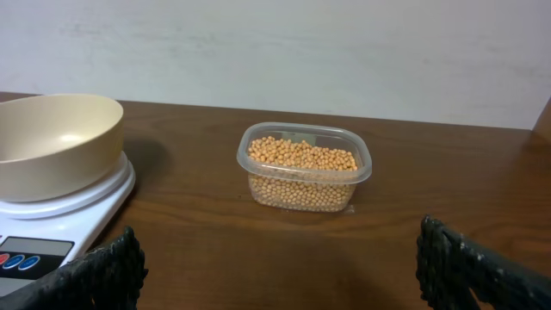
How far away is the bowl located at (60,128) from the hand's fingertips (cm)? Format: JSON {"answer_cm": 40.1}
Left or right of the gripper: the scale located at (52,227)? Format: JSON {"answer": "left"}
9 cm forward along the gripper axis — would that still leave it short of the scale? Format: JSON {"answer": true}
